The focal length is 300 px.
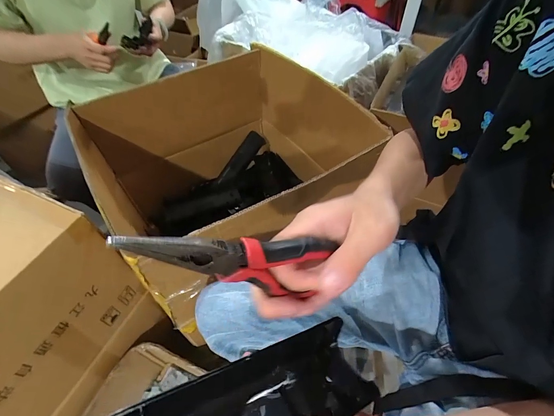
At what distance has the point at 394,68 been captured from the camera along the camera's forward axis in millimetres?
821

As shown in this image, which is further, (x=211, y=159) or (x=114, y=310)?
(x=211, y=159)

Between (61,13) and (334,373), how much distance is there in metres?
1.06

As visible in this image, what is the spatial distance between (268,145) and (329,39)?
0.43 meters

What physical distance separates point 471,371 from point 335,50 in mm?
828

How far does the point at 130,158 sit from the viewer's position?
897 mm

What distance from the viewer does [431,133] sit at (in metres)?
0.32

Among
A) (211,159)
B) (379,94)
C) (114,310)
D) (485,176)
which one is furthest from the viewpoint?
(211,159)

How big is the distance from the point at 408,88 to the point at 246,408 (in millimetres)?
387

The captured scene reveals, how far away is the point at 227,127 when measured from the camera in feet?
3.49

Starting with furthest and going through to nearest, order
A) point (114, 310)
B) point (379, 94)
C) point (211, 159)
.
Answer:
point (211, 159), point (379, 94), point (114, 310)

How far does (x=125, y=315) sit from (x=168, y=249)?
601mm

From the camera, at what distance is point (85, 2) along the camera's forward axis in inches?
33.87

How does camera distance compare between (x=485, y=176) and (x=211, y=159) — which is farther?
(x=211, y=159)

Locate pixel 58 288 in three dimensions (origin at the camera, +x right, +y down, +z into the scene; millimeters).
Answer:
(-346, 128, 480)

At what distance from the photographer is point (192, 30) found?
1.83m

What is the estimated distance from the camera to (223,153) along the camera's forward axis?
3.536 feet

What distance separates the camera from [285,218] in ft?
1.78

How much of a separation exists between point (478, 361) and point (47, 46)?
1.00 meters

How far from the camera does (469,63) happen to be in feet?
0.93

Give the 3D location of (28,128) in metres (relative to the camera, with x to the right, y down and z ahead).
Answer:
(-1.062, -0.341, 1.300)

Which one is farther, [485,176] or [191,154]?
[191,154]

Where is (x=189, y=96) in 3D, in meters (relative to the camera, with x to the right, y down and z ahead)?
(-0.256, -0.324, 0.877)
